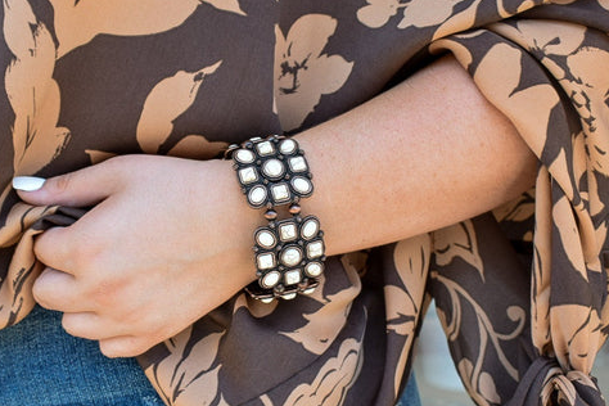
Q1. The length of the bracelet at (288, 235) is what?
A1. Around 2.6 inches

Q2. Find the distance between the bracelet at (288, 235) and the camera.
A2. Around 19.9 inches

